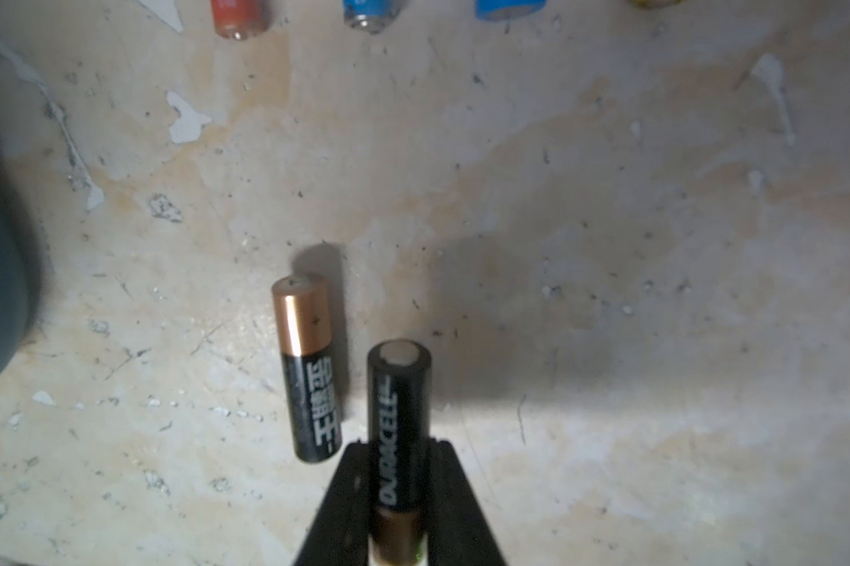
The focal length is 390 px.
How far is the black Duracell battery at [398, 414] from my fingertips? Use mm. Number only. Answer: 27
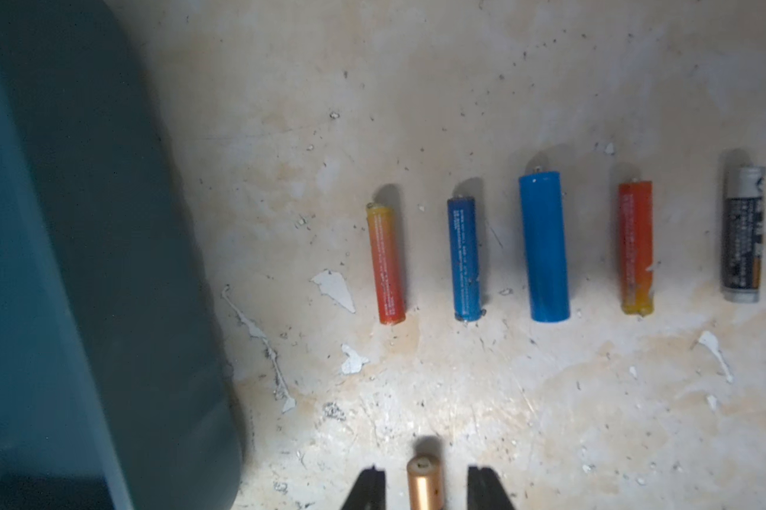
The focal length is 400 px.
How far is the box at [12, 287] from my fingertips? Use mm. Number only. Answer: 202
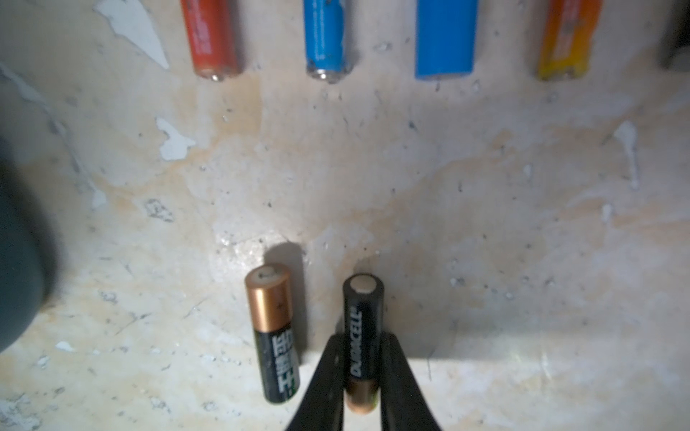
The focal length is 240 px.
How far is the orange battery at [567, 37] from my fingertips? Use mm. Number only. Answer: 109
